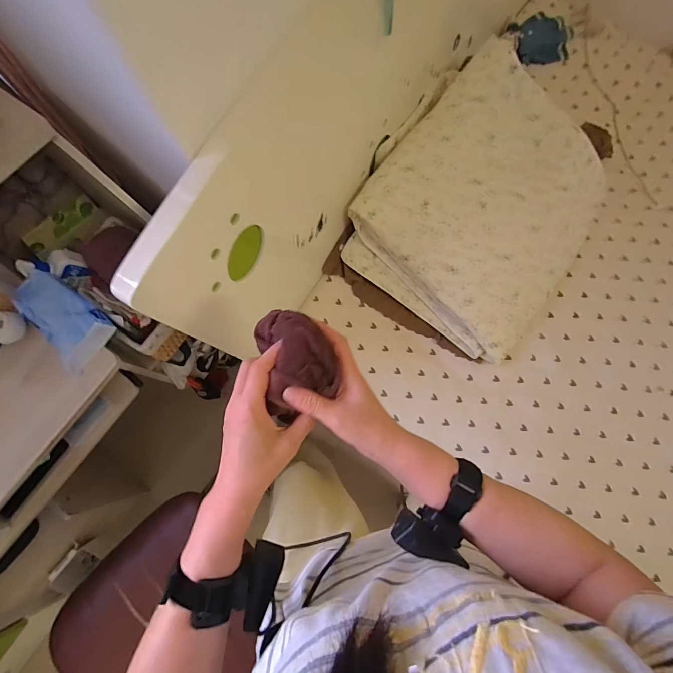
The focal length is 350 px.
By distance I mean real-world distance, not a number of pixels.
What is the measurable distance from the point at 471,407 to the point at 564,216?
21.44 inches

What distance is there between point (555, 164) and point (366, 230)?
1.691 feet

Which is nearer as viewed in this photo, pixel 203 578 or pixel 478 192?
pixel 203 578

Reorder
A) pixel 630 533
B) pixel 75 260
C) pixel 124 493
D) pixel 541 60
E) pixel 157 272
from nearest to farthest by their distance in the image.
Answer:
pixel 157 272 → pixel 75 260 → pixel 630 533 → pixel 124 493 → pixel 541 60

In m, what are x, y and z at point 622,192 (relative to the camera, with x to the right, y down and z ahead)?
(0.872, -0.440, 1.084)

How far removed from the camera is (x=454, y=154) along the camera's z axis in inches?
33.38

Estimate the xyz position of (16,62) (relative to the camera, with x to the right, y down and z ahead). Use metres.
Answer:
(-0.529, -0.453, 0.586)

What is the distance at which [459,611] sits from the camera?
217 mm

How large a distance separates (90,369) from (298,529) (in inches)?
18.89

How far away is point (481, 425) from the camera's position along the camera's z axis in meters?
0.86

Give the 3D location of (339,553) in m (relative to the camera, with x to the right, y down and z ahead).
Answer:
(0.003, 0.264, 0.431)

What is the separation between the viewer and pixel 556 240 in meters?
0.90

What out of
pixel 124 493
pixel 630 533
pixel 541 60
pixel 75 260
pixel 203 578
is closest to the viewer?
pixel 203 578

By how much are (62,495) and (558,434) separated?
130.1 cm

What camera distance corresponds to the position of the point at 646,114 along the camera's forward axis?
1.19 meters

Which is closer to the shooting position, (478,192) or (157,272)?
(157,272)

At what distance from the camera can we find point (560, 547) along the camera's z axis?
12.13 inches

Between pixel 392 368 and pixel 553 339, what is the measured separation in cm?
43.1

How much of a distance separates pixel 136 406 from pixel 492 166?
121.6 centimetres

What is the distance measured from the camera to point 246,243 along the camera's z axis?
2.035ft

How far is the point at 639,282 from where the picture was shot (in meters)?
1.00

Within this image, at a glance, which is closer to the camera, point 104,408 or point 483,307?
point 104,408

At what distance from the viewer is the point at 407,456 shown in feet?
1.06
